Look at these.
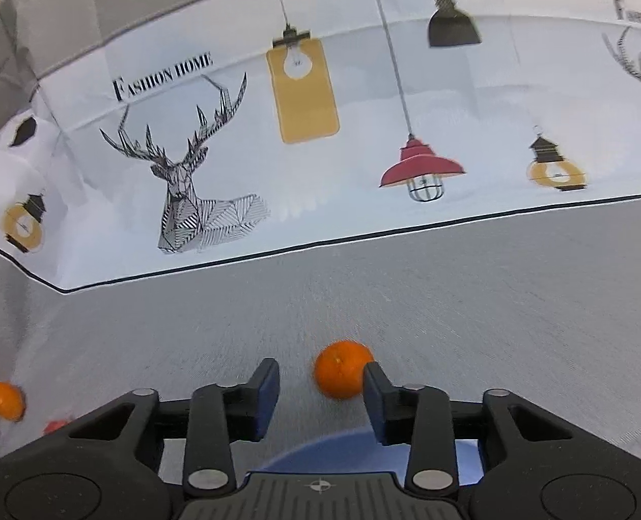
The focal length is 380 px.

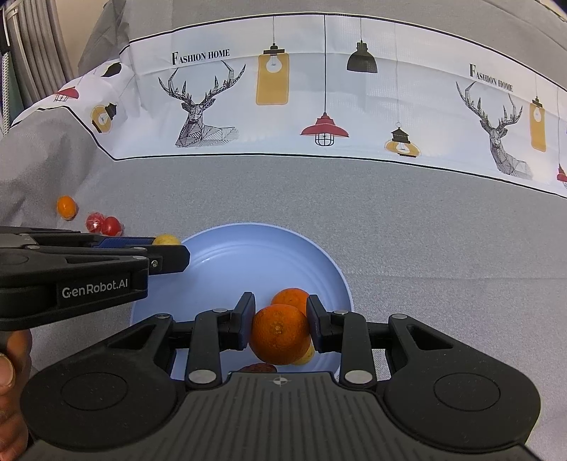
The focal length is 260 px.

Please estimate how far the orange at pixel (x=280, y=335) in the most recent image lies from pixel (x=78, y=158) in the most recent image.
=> around 49.0 cm
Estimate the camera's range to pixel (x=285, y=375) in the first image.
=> around 24.8 cm
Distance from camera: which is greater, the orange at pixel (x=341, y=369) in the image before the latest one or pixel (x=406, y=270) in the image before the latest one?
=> pixel (x=406, y=270) in the image before the latest one
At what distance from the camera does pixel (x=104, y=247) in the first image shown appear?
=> around 39.9 cm
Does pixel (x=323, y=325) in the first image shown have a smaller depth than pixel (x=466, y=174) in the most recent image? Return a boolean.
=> true
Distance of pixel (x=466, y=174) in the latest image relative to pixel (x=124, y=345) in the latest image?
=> around 48.9 cm
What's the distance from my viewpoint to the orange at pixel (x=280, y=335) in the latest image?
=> around 11.7 cm
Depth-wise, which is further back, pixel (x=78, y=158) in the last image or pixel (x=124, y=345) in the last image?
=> pixel (x=78, y=158) in the last image
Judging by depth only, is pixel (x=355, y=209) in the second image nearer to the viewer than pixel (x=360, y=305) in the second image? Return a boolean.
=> false
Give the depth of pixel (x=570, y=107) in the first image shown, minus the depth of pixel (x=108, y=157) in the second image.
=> -10.6 cm
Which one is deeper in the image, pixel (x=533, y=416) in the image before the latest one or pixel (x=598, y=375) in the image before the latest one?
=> pixel (x=598, y=375) in the image before the latest one
